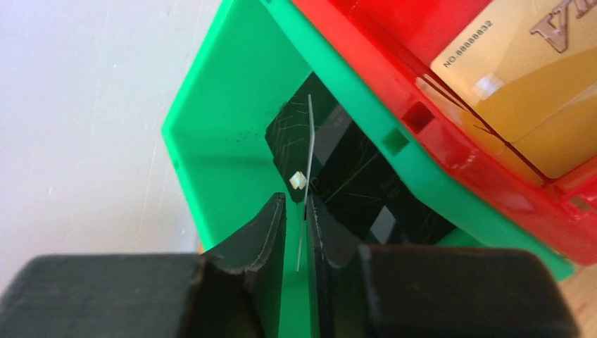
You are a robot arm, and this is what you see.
Question: If the gripper's fingertips can go 20cm, is the green bin near (226, 141) close enough to reach in a straight line?
A. No
B. Yes
Answer: B

Question: In a straight line, is the gold card near (522, 92) within 26cm of where the gripper's fingertips are?
A. Yes
B. No
Answer: A

Question: With respect to the red bin near (394, 63), is the gold card near (522, 92) on the right or the left as seen in the photo?
A. left
B. right
Answer: B

Question: in this photo, which way does the gold card near (522, 92) have to slide to end up at the thin card near (305, 141): right or left?
A. right
B. left
Answer: B

Question: If the gripper moves 5cm forward, will its fingertips overshoot the thin card near (305, 141)?
A. Yes
B. No
Answer: B

